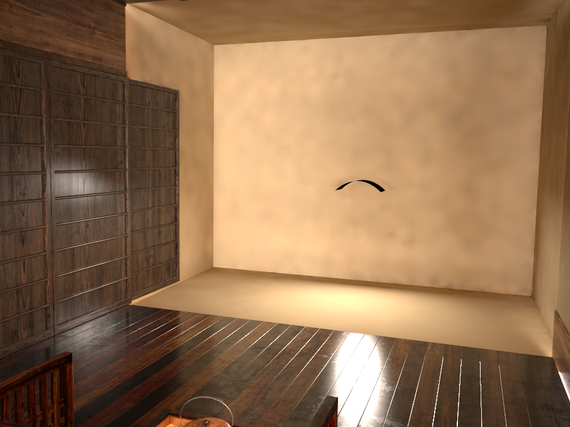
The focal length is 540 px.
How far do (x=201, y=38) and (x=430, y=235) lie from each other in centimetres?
330

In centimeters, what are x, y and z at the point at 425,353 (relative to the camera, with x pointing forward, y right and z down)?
(377, 97, 97)

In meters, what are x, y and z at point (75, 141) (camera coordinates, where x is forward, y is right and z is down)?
(4.12, -1.60, -0.55)

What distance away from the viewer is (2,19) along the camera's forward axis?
3.39 metres

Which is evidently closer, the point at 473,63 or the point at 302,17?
the point at 302,17

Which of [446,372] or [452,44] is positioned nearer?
[446,372]

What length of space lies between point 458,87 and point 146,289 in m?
3.68

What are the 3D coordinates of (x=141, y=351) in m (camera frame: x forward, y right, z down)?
(3.71, -0.98, 0.94)

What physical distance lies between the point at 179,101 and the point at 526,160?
11.6 ft

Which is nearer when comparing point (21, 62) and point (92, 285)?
point (21, 62)

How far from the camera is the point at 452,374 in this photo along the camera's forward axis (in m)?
3.42

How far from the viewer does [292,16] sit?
5.05m

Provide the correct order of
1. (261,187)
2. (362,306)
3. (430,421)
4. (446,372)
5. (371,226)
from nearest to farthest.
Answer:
(430,421)
(446,372)
(362,306)
(371,226)
(261,187)

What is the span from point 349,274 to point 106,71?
3303 mm

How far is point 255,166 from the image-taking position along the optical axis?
630 cm

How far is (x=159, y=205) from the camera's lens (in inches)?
211

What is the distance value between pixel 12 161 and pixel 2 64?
0.62 m

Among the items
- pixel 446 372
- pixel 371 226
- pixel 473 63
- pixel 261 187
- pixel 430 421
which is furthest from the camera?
pixel 261 187

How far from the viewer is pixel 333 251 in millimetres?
6090

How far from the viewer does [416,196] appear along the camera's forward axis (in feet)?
18.8

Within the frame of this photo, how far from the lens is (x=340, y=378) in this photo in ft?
10.9

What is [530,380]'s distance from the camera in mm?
3344

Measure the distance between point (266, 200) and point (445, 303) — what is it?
2.29 meters
